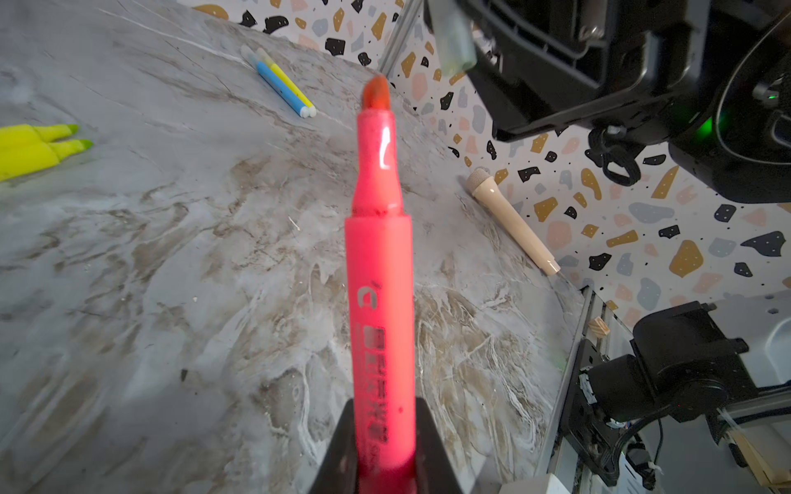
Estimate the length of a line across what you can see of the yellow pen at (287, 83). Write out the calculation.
True size ≈ 13.2 cm
Opposite edges: (257, 49), (315, 114)
Apparent size = √((315 − 257)² + (114 − 49)²) = 87 px
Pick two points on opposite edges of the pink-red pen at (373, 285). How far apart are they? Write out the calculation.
True size ≈ 1.4 cm
Opposite edges: (348, 286), (412, 284)
Apparent size = √((412 − 348)² + (286 − 284)²) = 64 px
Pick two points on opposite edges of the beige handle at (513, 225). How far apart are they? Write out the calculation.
True size ≈ 20.5 cm
Opposite edges: (480, 183), (551, 275)
Apparent size = √((551 − 480)² + (275 − 183)²) = 116 px
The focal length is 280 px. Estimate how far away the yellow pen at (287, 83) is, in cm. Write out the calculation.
Distance from the camera = focal length × true size / apparent size = 280 × 13.2 / 87 = 42.5 cm
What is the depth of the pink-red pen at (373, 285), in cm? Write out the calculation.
Distance from the camera = focal length × true size / apparent size = 280 × 1.4 / 64 = 6.1 cm
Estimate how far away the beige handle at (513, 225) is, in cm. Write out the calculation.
Distance from the camera = focal length × true size / apparent size = 280 × 20.5 / 116 = 49.5 cm
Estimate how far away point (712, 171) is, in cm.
17.8
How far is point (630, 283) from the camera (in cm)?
57.0
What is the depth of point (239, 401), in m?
0.172
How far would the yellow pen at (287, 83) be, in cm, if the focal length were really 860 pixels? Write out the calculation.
Distance from the camera = focal length × true size / apparent size = 860 × 13.2 / 87 = 130.5 cm
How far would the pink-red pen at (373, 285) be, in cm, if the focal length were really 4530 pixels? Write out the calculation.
Distance from the camera = focal length × true size / apparent size = 4530 × 1.4 / 64 = 99.1 cm
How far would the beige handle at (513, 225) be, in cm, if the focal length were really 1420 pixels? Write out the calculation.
Distance from the camera = focal length × true size / apparent size = 1420 × 20.5 / 116 = 250.9 cm
